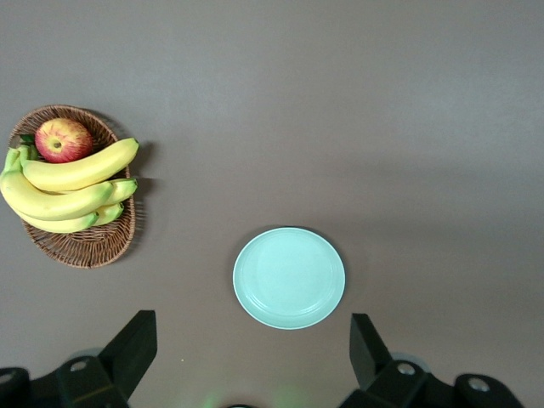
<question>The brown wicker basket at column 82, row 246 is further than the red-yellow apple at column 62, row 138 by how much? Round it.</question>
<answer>0.10 m</answer>
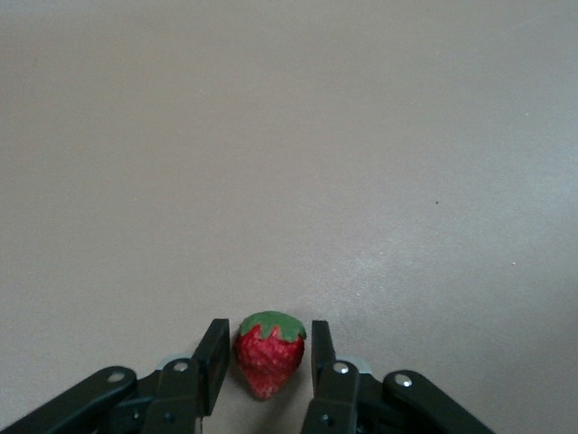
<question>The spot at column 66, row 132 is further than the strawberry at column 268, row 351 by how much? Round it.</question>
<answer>0.06 m</answer>
